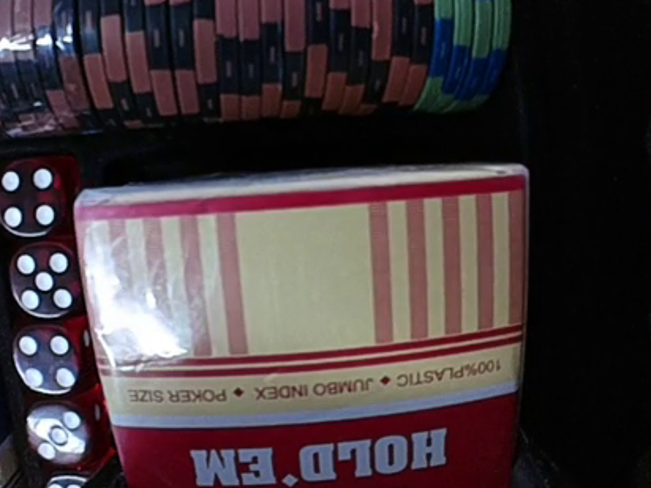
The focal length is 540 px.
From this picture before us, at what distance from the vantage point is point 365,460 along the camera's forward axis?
0.075m

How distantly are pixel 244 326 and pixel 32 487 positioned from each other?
0.244 ft

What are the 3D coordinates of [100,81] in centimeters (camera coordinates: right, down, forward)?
(-3.5, -2.4, 7.5)

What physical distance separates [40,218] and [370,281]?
0.207 feet

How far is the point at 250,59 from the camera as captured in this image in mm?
77

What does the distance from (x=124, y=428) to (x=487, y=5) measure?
0.285 feet

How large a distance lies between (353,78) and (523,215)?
0.112 feet

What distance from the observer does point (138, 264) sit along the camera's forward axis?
0.068 m

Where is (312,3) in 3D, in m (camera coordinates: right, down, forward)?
(-0.002, -0.035, 0.074)

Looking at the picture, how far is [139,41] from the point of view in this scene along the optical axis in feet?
0.236

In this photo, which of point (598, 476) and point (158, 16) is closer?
point (158, 16)

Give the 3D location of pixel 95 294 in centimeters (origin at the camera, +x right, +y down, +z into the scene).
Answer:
(-3.1, 0.7, 6.9)

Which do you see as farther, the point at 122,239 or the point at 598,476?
the point at 598,476

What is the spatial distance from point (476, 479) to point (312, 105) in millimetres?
67

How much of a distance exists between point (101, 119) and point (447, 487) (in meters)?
0.081

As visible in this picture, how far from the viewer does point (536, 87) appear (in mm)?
87

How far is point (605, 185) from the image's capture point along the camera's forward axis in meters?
0.088

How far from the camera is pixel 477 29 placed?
81 millimetres

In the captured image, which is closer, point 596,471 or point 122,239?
point 122,239

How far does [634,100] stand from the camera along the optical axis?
0.277 feet

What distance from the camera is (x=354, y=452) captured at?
2.94 inches
